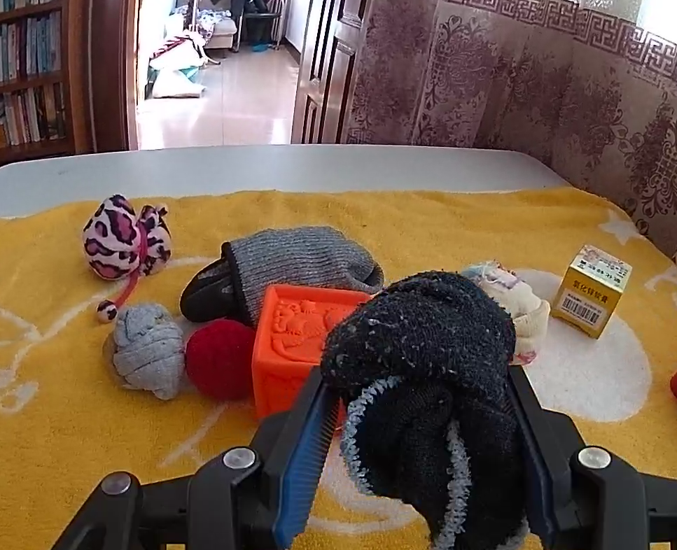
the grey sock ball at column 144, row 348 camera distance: 196 mm.
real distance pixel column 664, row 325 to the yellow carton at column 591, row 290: 110 mm.
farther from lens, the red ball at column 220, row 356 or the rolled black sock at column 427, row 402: The red ball.
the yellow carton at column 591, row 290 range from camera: 262 mm.
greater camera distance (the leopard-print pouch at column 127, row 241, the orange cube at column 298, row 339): The leopard-print pouch.
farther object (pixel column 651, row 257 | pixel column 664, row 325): Pixel column 651, row 257.
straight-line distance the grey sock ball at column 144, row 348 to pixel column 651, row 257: 474 mm.
